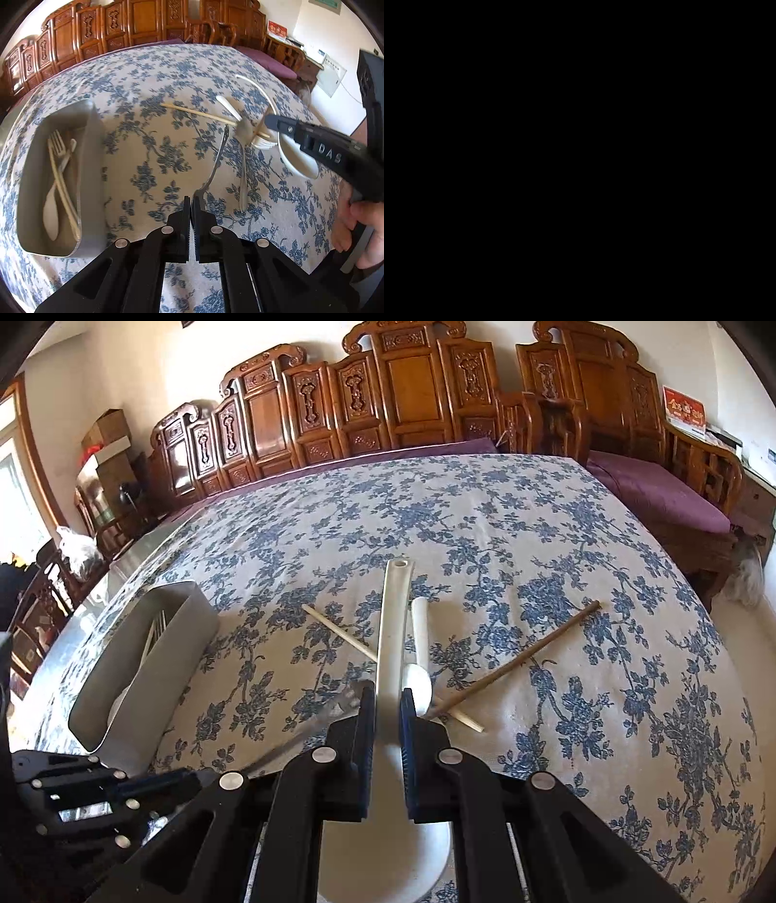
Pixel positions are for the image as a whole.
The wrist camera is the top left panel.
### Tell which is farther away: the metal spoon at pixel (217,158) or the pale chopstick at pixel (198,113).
the pale chopstick

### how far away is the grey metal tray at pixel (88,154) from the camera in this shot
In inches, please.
roughly 5.1 inches

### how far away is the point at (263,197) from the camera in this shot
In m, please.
roughly 0.167 meters

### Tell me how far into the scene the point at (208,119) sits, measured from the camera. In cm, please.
roughly 22.9 centimeters

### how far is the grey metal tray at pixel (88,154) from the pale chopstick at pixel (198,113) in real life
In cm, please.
roughly 17.2 centimeters

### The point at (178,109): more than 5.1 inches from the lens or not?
yes

